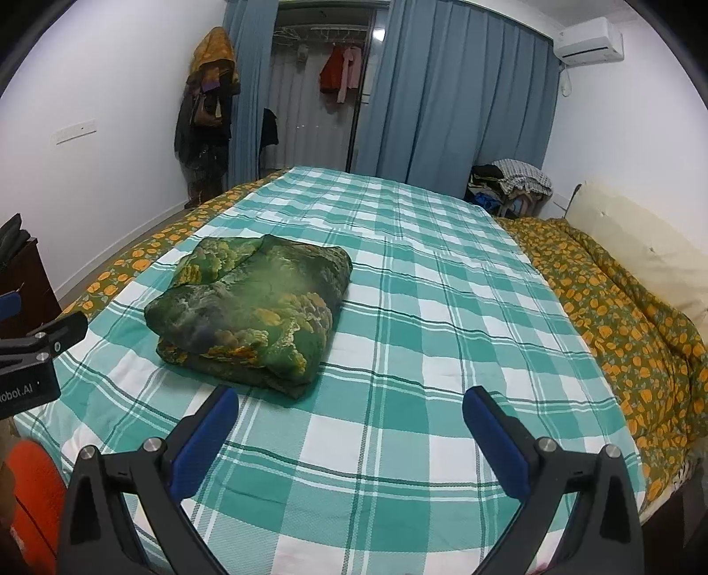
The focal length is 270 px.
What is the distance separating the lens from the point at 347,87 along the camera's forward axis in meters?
2.52

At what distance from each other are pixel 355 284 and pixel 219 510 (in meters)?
0.54

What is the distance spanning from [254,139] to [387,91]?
4.426 ft

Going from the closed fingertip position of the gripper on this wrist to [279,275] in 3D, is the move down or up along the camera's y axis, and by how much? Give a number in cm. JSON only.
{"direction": "up", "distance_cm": 8.7}

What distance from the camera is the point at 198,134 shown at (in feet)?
5.61

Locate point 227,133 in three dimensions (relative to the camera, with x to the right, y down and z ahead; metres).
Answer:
(-1.095, -1.559, 1.913)

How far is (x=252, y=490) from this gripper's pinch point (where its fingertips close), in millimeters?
258

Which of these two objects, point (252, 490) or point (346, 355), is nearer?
point (252, 490)

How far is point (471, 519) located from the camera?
249 millimetres

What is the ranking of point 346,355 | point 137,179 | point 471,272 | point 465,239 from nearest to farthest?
1. point 346,355
2. point 471,272
3. point 465,239
4. point 137,179

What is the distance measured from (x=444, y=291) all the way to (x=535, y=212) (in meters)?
2.10

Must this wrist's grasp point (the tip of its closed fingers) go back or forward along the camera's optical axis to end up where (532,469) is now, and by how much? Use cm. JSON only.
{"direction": "back", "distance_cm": 7.5}

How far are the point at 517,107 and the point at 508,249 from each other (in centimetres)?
188.5

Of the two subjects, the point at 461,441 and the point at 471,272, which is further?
the point at 471,272

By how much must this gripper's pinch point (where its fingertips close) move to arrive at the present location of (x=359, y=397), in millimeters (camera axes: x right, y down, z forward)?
(17, 105, 273)

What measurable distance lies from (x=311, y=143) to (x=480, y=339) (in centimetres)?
385.3

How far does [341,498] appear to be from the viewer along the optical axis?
0.27 meters

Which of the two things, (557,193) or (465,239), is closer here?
(465,239)

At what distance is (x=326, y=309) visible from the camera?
450 millimetres

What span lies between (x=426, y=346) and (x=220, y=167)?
2.50 meters

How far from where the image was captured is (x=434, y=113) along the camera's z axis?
5.863 feet

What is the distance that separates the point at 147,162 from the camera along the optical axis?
5.020 feet

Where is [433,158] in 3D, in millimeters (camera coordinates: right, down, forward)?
(728, -1264, 1999)

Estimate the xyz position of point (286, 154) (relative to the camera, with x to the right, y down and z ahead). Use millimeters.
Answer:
(-926, -2254, 3518)

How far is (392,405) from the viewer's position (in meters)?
0.40

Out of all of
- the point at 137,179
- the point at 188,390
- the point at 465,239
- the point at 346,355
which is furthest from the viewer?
the point at 137,179

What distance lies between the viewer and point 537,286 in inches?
31.48
